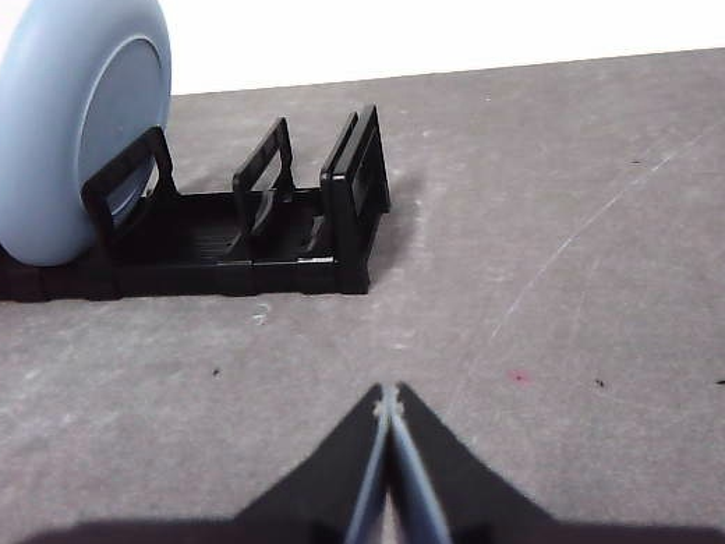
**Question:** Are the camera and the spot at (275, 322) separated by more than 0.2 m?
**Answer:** Yep

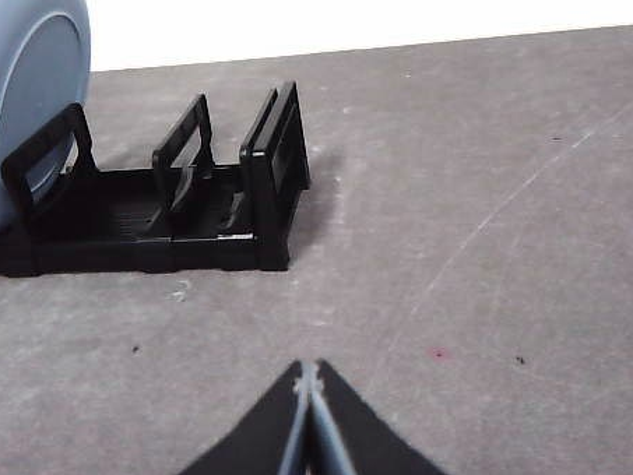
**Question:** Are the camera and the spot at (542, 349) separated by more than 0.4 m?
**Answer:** Nope

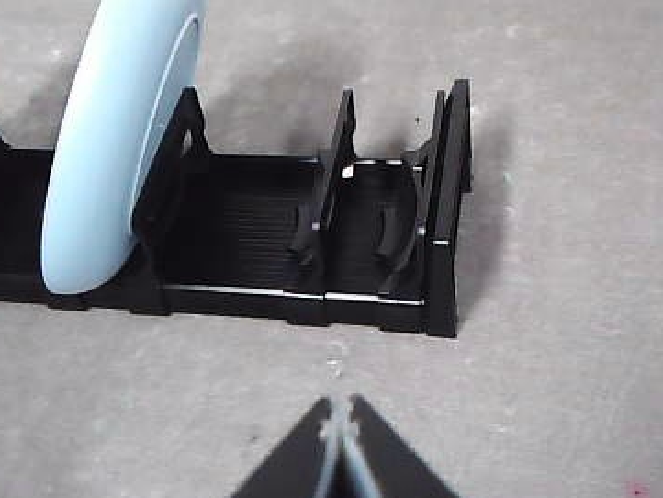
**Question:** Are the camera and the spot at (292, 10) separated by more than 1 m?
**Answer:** Nope

